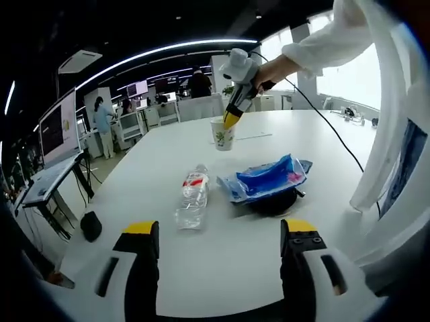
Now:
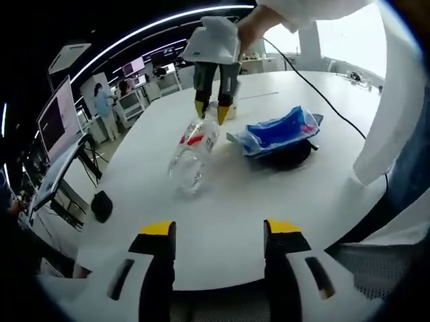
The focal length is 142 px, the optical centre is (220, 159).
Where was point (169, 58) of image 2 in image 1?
[172, 86]
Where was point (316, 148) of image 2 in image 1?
[303, 195]
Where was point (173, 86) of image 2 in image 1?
[172, 116]
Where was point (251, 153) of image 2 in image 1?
[238, 199]
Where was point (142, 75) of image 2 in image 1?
[144, 99]
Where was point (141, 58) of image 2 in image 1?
[145, 81]
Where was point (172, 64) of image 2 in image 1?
[174, 93]
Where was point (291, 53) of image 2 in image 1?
[289, 90]
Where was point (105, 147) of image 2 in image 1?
[99, 163]
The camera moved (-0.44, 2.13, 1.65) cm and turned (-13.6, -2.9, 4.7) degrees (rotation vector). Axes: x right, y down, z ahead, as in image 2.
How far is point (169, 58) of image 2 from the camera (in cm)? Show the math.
Same point in image 1: (172, 86)
Lens distortion: too large to triangulate
Depth ≈ 259.7 cm
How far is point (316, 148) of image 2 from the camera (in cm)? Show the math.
Same point in image 1: (303, 195)
Lens distortion: too large to triangulate
Depth ≈ 23.8 cm
